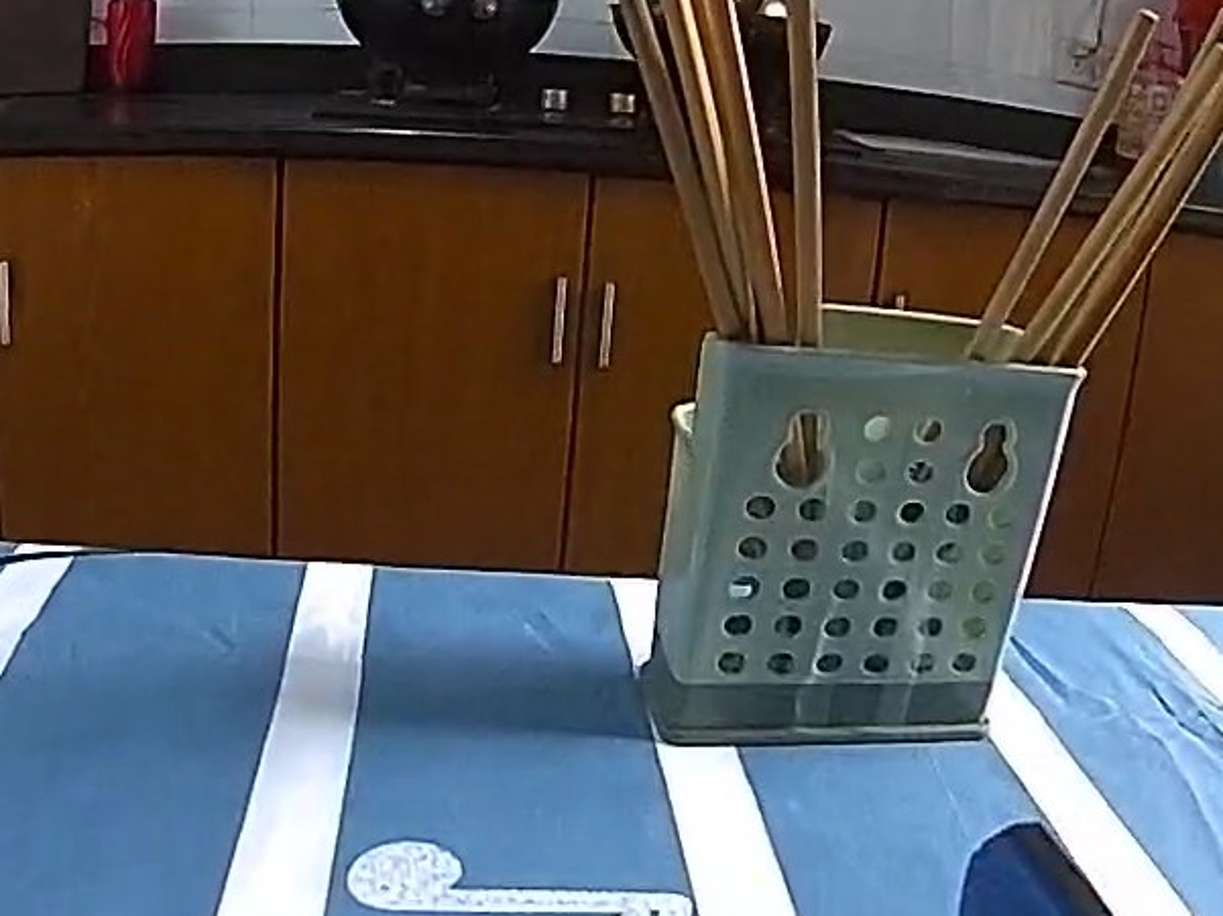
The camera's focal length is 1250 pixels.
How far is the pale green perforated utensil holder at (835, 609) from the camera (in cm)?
45.8
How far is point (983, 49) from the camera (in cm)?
199.0
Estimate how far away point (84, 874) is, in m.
0.338
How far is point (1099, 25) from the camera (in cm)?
196.6
